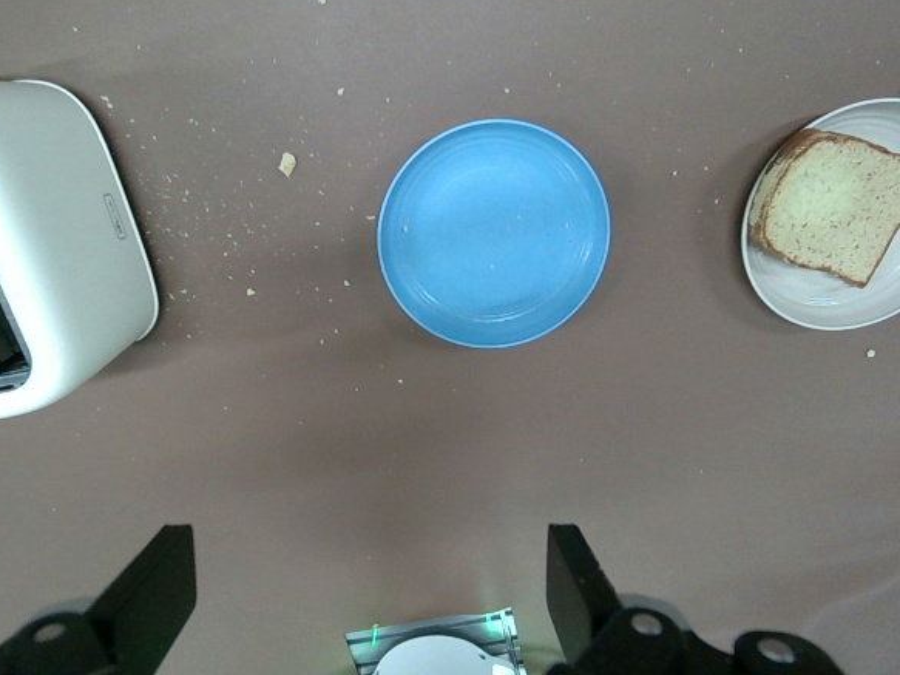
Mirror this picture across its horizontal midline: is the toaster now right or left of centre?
Left
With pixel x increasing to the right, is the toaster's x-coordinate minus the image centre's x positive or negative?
Negative
